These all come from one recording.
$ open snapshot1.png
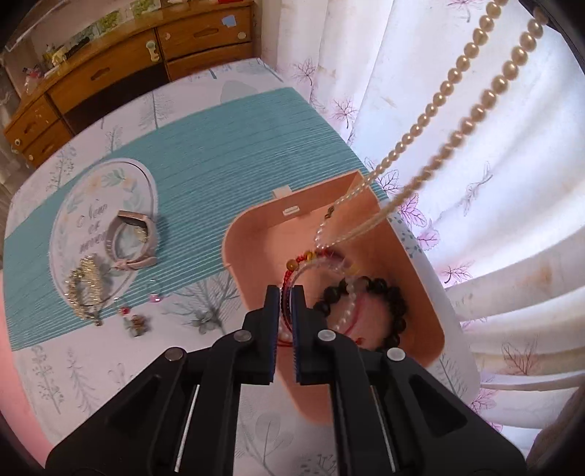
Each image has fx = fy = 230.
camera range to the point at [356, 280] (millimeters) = 184
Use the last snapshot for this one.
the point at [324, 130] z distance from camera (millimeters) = 266
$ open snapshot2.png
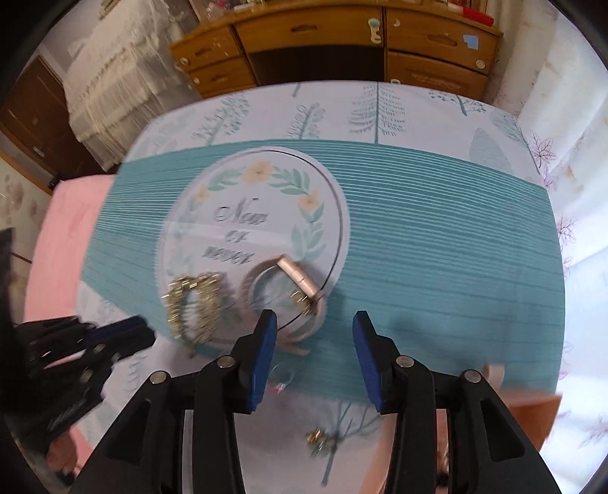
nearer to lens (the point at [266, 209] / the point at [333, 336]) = point at [333, 336]
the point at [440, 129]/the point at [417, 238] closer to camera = point at [417, 238]
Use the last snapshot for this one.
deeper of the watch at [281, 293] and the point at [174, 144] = point at [174, 144]
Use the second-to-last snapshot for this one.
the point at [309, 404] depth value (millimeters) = 125
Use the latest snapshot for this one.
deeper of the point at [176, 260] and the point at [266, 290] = point at [176, 260]
